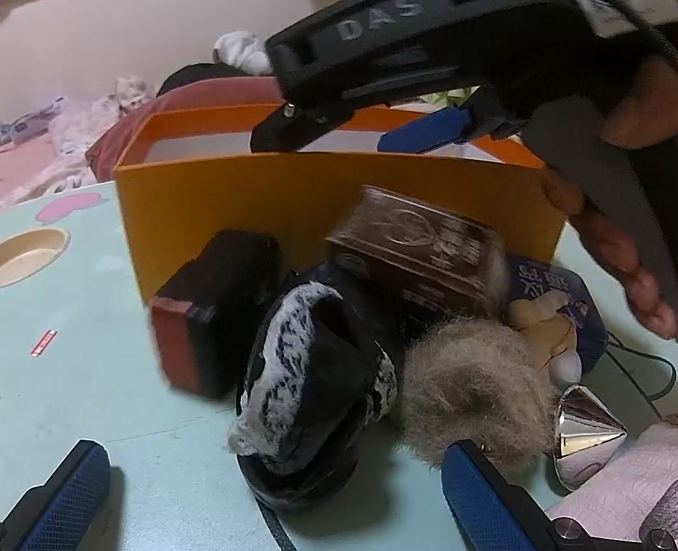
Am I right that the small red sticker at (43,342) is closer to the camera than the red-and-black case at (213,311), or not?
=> no
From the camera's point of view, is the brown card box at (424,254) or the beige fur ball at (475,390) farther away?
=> brown card box
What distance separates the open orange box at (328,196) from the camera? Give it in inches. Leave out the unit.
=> 6.4
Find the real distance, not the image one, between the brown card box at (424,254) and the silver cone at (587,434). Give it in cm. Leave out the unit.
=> 8.3
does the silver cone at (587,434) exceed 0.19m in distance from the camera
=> no
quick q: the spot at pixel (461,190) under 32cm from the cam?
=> yes
